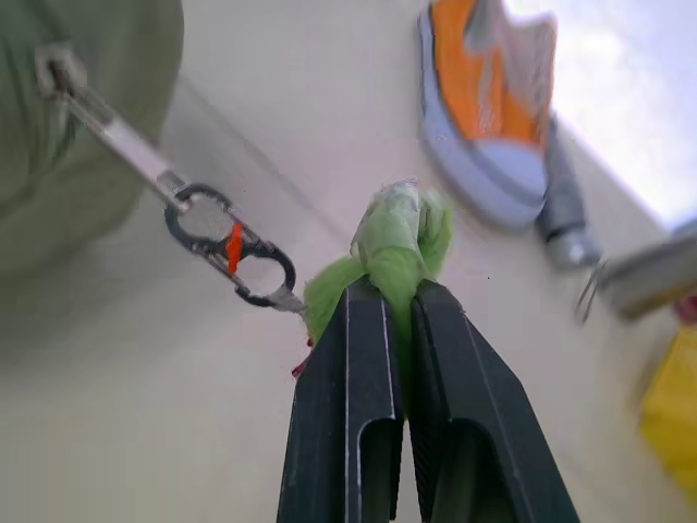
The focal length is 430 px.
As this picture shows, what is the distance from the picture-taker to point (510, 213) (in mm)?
343

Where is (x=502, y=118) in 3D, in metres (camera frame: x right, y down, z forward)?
(0.144, -0.128, 0.385)

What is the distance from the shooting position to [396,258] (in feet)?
0.281

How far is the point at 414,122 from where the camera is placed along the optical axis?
15.76 inches

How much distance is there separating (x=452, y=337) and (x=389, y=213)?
3.4cm

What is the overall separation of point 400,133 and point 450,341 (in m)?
0.338

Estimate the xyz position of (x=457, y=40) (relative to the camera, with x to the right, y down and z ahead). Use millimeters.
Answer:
(114, -217, 421)

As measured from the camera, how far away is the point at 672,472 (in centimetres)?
31.8

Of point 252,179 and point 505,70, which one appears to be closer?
point 252,179

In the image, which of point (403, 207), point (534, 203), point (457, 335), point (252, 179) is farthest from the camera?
point (534, 203)

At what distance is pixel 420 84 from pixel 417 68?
0.089ft

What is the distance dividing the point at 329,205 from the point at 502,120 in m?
0.200

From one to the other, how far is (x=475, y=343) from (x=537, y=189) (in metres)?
0.354

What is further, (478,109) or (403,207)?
(478,109)

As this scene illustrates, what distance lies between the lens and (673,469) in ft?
1.033

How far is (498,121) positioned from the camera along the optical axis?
38.1 centimetres

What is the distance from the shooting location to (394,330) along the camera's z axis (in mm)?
76

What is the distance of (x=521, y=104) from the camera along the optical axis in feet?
1.344

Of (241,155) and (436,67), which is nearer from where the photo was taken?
(241,155)

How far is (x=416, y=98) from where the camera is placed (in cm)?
42.3

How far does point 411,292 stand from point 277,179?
0.211m

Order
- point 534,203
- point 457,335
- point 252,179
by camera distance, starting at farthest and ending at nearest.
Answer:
point 534,203 → point 252,179 → point 457,335

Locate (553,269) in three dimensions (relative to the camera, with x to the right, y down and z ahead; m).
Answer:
(0.195, 0.008, 0.394)
